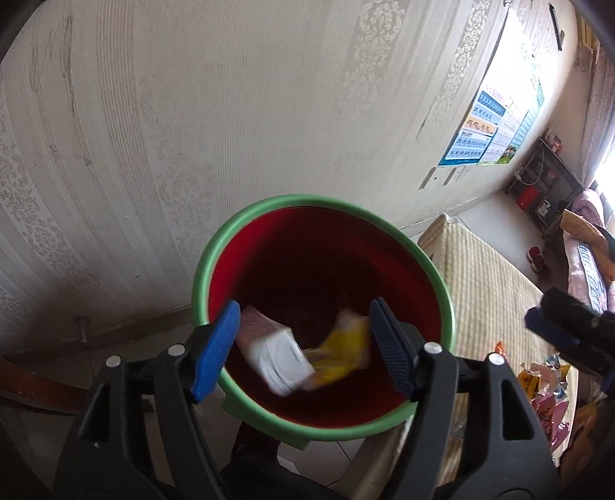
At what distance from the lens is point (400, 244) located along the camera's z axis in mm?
259

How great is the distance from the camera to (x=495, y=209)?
1.413 meters

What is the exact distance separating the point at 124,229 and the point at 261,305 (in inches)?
9.69

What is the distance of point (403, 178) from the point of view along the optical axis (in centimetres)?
57.5

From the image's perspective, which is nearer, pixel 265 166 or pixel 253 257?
pixel 253 257

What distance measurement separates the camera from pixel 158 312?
1.619 ft

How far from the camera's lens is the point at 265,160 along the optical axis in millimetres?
333

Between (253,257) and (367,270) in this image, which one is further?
(367,270)

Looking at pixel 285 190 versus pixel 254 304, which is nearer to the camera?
pixel 254 304

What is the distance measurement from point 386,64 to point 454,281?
13.12 inches

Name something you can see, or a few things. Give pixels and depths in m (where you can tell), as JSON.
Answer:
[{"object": "table", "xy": [488, 292], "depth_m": 0.269}, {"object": "white carton", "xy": [276, 350]}, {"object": "yellow wrapper", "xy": [342, 354]}, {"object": "poster", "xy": [496, 122]}]

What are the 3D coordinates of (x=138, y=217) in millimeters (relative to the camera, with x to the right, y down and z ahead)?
(-246, -36, 283)

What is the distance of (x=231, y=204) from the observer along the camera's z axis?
1.205ft

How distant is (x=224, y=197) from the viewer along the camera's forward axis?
348 millimetres

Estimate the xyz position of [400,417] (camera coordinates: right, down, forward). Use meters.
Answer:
(0.073, 0.137, 0.136)

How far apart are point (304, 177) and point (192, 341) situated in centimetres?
36.1

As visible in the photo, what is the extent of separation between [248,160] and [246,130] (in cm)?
4.9

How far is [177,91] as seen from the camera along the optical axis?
0.189m
